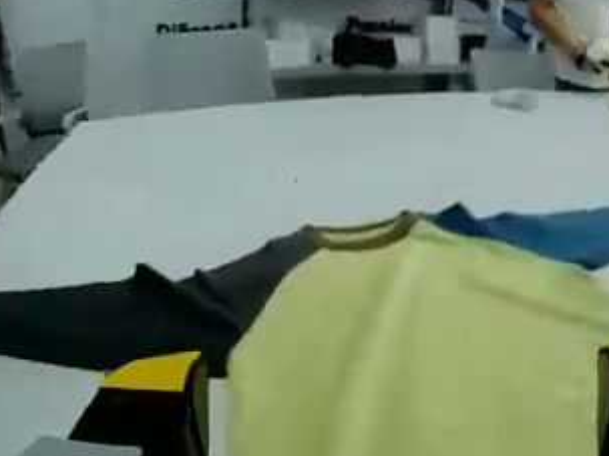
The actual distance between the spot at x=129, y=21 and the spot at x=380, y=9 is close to 1.7m.
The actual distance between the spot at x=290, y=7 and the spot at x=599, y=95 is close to 2.0m.
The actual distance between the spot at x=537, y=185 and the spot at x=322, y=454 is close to 0.5m.
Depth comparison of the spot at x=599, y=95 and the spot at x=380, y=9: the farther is the spot at x=380, y=9.
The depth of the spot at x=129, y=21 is 2.3m.
